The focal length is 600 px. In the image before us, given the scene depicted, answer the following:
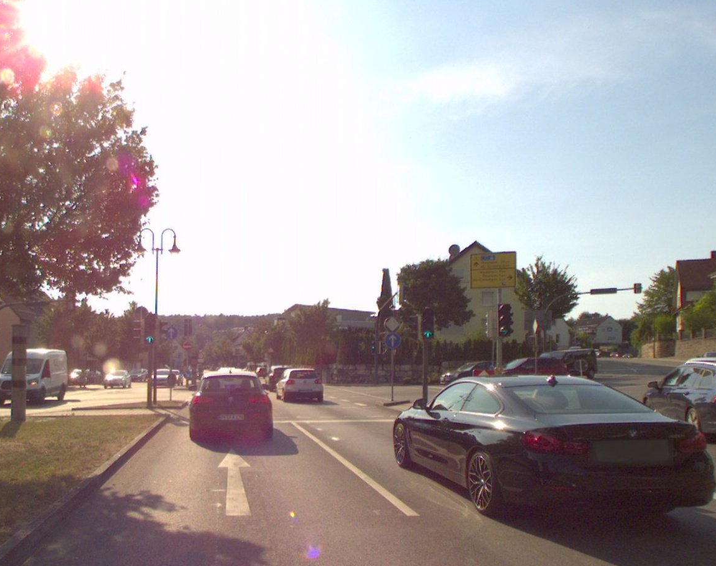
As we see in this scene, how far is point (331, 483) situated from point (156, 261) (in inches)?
682

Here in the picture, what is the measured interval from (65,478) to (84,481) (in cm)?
33

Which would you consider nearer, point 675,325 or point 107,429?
point 107,429

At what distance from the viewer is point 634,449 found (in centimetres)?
559

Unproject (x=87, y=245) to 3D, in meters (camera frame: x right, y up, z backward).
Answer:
(-4.22, 0.62, -8.77)

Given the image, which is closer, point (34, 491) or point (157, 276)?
point (34, 491)

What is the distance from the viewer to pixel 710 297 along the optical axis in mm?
85842

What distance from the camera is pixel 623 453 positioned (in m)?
5.53

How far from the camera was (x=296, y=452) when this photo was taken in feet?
33.6

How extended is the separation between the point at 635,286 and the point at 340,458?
44.5 metres

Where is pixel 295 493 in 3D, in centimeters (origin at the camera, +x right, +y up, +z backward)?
(-75, -243, -685)

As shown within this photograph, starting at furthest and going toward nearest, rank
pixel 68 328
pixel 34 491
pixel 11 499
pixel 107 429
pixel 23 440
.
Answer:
pixel 68 328, pixel 107 429, pixel 23 440, pixel 34 491, pixel 11 499

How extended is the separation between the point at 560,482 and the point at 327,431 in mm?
8988

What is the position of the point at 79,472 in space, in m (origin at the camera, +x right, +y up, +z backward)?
(-3.68, -2.45, -7.15)

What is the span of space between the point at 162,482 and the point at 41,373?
20.0m

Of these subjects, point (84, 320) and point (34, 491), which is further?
point (84, 320)

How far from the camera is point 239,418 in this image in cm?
1136

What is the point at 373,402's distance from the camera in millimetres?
25580

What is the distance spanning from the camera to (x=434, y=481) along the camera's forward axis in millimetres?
7979

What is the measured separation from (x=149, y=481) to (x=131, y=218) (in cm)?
427

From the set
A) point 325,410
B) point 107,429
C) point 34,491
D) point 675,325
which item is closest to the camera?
point 34,491

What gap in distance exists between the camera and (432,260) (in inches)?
1991

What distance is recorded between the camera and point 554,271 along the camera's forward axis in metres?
58.4
